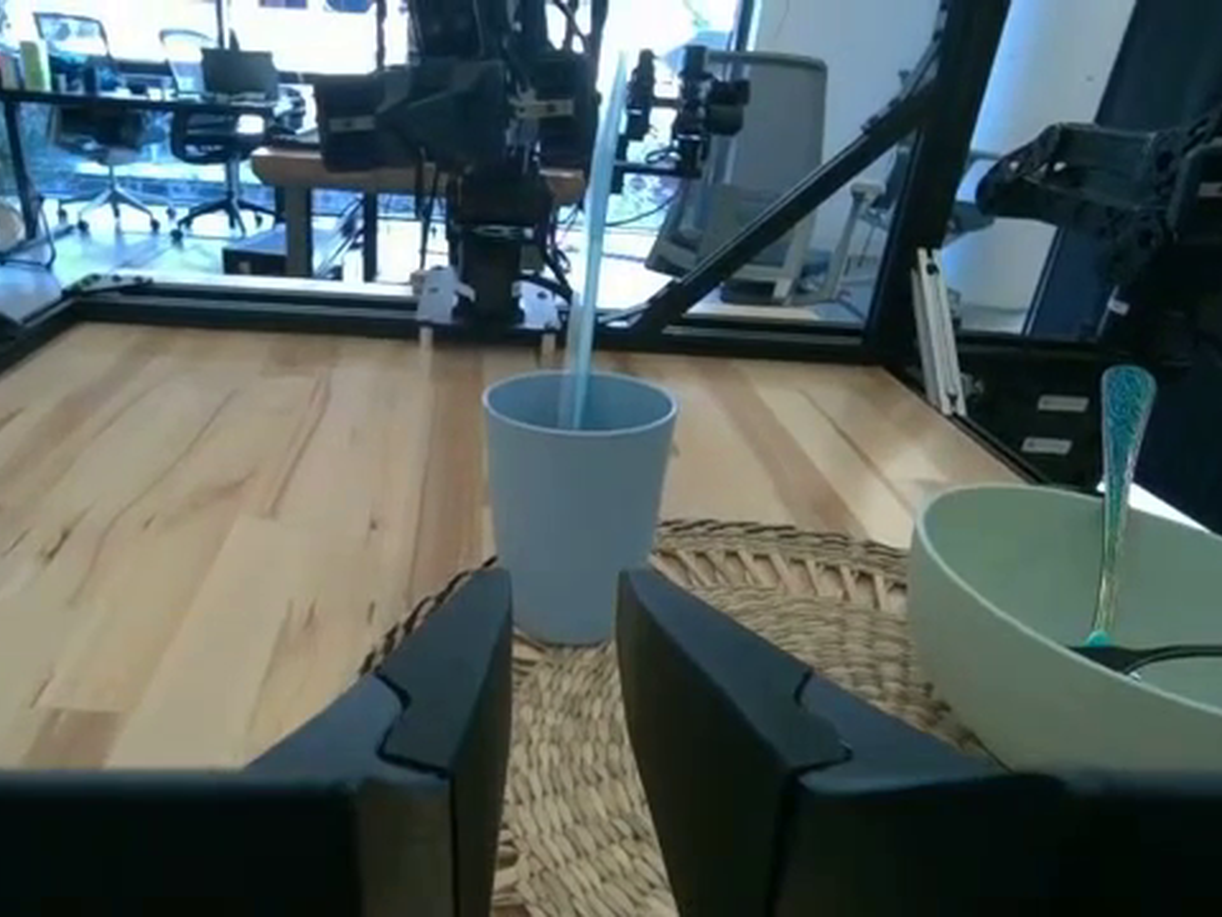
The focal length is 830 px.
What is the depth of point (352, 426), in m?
0.577
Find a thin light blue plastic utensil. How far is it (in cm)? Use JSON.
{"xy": [581, 317], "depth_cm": 36.5}
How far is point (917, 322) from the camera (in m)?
0.725
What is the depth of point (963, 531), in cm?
36.3
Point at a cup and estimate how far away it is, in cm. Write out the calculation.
Location: (576, 480)
Endpoints: (492, 508), (658, 508)
Size in pixels = 658 - 492 = 166 px
Real size ≈ 6.9 cm
Depth = focal length × real size / size in pixels = 830 × 6.9 / 166 = 34.5 cm
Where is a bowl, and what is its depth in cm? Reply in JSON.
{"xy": [1205, 714], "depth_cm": 22.9}
